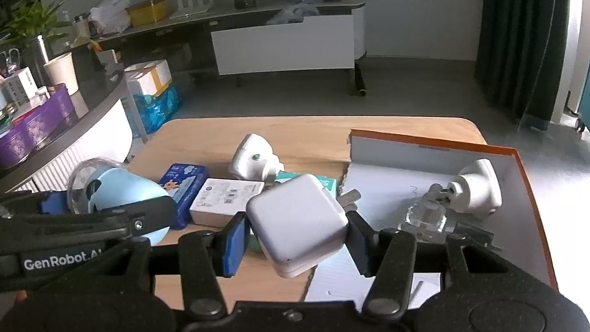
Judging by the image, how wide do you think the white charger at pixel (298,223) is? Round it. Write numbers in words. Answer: Four centimetres
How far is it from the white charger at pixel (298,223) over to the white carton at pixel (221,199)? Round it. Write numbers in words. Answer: Twenty-two centimetres
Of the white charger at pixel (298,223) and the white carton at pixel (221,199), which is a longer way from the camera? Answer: The white carton
